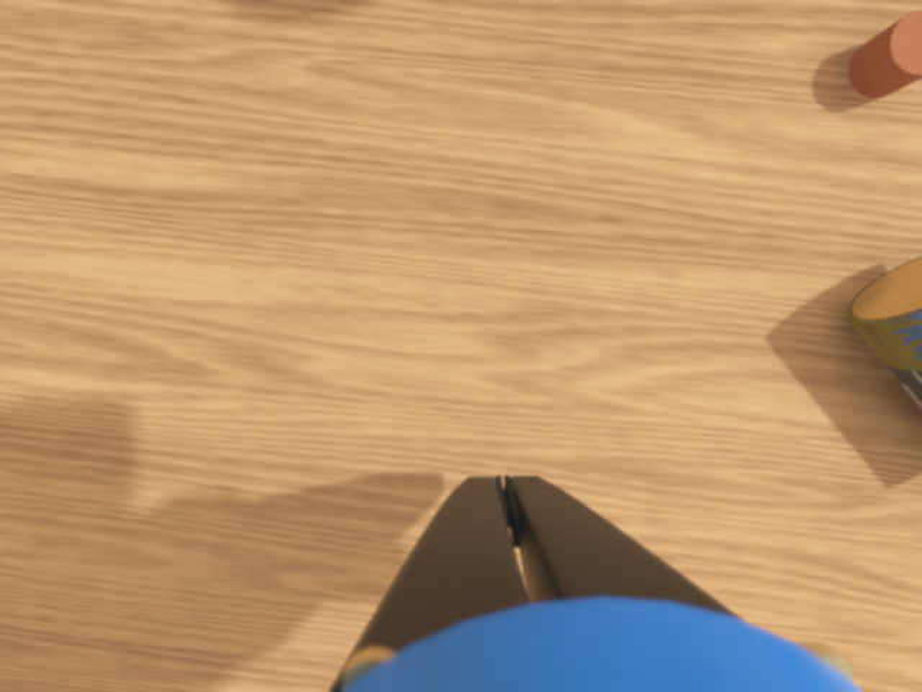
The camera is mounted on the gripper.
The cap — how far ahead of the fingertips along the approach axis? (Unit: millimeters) 22 mm.
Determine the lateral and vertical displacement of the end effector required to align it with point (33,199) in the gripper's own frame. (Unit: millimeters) Left 146 mm, up 78 mm.
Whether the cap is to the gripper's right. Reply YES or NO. YES.
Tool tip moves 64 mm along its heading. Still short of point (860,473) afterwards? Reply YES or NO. NO.
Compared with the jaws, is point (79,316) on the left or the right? Left.
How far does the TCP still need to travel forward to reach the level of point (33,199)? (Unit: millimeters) 41 mm.
